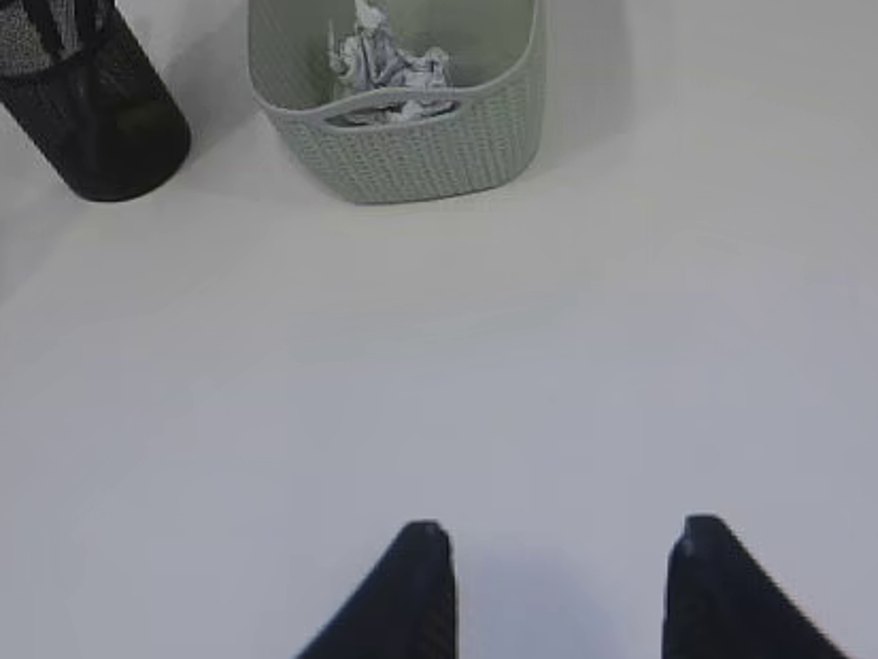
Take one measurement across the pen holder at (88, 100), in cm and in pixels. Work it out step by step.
Actual size ≈ 7.6 cm
Opposite edges: (27, 133), (134, 43)
Size in pixels = sqrt((134 - 27)^2 + (133 - 43)^2) = 140 px
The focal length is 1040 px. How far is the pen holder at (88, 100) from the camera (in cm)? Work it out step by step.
Depth = focal length * actual size / size in pixels = 1040 * 7.6 / 140 = 56.5 cm
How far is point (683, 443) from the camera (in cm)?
49.2
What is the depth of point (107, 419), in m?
0.541
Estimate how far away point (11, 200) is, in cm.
63.0
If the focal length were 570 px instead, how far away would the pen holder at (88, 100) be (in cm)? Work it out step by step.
Depth = focal length * actual size / size in pixels = 570 * 7.6 / 140 = 30.9 cm
